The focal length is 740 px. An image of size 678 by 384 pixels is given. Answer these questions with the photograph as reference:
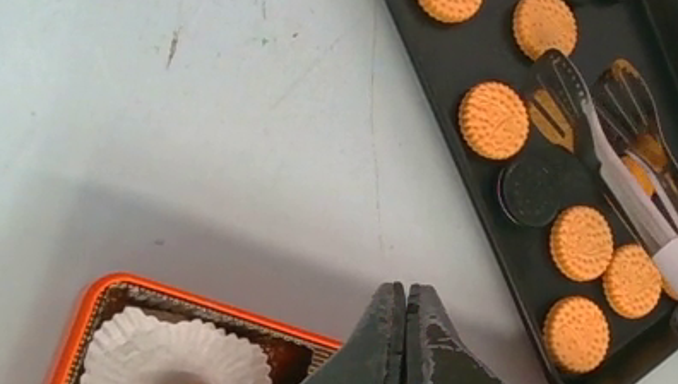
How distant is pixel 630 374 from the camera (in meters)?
0.45

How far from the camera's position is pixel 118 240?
36.6 centimetres

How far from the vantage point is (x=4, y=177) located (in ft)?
1.15

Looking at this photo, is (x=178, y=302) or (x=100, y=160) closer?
(x=178, y=302)

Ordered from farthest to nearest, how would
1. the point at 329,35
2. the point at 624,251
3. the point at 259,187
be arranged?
the point at 624,251, the point at 329,35, the point at 259,187

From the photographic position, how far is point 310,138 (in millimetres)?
413

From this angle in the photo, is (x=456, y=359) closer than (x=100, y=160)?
Yes

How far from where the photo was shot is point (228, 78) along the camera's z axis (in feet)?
1.31

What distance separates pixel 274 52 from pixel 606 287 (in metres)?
0.26

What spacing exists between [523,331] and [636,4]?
26.1 cm

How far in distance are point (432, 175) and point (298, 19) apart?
118 mm

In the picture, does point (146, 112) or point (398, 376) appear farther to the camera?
point (146, 112)

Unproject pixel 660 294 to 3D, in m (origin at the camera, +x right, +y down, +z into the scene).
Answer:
(0.222, 0.070, 0.487)

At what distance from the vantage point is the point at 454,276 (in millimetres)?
435

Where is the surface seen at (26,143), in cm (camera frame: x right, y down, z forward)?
(-14.4, -2.2, 35.8)

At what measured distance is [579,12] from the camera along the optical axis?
0.50 metres

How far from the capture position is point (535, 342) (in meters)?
0.43

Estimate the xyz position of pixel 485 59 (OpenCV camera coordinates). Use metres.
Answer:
(0.095, -0.085, 0.467)

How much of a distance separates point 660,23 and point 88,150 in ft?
1.33

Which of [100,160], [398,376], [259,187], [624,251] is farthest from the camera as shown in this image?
[624,251]

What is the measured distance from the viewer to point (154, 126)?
38.1 centimetres

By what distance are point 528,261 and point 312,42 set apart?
0.19m

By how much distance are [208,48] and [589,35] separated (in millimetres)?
269
